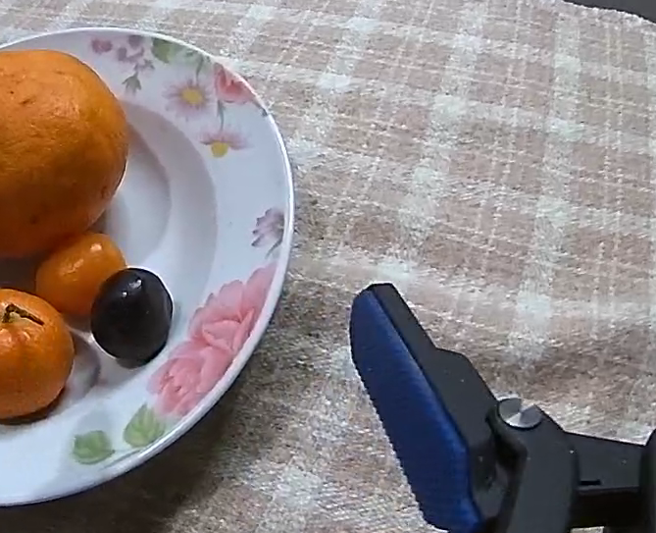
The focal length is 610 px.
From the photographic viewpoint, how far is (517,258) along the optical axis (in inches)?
7.83

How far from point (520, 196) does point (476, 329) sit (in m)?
0.06

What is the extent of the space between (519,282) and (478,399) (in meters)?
0.11

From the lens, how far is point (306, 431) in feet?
0.56

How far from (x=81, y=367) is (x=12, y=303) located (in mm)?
29

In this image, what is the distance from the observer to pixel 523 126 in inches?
8.92

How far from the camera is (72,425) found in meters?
0.15

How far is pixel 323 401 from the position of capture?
6.92 inches

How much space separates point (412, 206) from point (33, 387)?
13.5 centimetres

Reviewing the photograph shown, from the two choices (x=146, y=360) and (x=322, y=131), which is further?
(x=322, y=131)

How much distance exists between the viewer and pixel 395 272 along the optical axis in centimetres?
19.6

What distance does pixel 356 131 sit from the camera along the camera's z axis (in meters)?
0.23

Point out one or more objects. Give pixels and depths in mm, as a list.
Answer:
- floral plate (234, 199): 183 mm
- plum (129, 314): 157 mm

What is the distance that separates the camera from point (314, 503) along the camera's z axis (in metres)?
0.16

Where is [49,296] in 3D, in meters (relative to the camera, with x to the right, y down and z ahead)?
(-0.082, 0.011, 0.168)

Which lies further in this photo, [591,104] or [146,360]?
[591,104]

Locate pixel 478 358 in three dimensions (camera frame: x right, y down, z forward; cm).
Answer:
(4.6, 2.9, 17.8)

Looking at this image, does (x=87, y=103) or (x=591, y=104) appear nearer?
(x=87, y=103)
